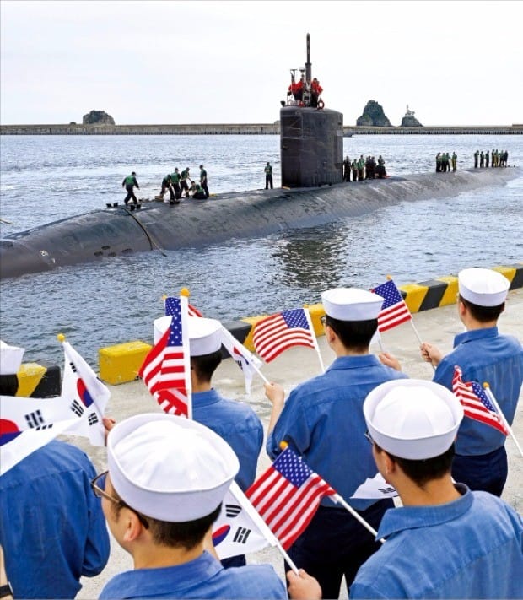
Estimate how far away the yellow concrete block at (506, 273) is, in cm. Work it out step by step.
Opposite edges: (492, 268), (511, 283)
Real size: about 41.5 cm
Size in the image = sqrt((511 - 492)^2 + (283 - 268)^2) = 24 px
Focal length: about 750 px
Distance = focal length * real size / size in the image = 750 * 41.5 / 24 = 1296.9 cm
